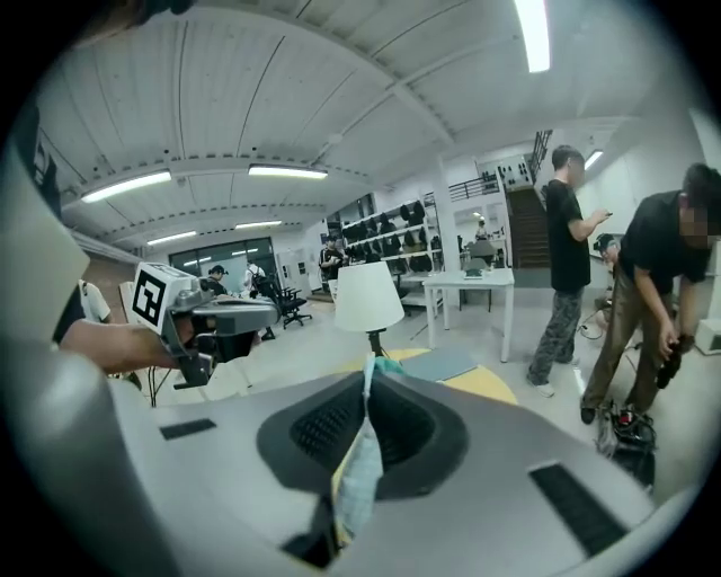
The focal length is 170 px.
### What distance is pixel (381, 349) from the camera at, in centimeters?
approximately 56 centimeters

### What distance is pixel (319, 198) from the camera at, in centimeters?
approximately 412 centimeters

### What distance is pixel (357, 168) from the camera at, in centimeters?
approximately 304 centimeters

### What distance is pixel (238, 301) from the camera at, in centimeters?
approximately 21 centimeters

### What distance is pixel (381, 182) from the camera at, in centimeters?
approximately 330 centimeters

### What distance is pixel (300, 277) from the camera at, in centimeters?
approximately 507 centimeters

